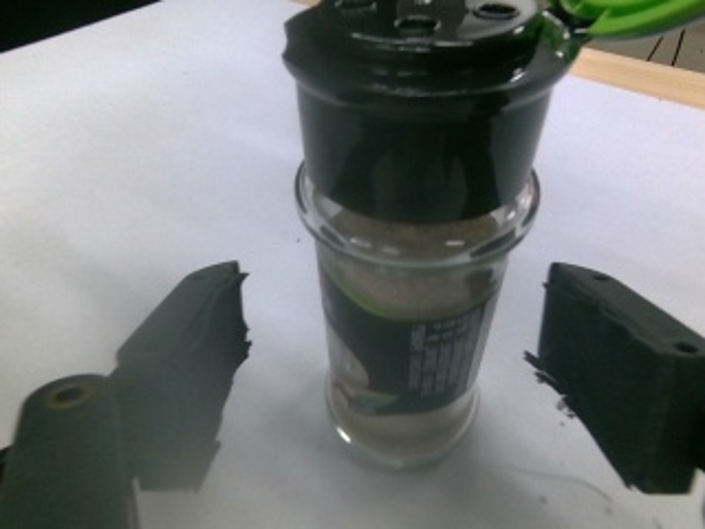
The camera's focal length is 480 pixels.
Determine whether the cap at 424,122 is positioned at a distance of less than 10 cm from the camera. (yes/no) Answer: yes
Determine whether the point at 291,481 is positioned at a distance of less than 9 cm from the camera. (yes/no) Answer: no
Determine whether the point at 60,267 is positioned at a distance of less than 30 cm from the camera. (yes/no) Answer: yes
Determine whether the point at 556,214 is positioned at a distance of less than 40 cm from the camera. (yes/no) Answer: yes
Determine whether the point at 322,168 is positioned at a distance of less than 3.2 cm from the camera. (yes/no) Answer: no
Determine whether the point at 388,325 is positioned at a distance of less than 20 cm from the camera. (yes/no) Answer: yes
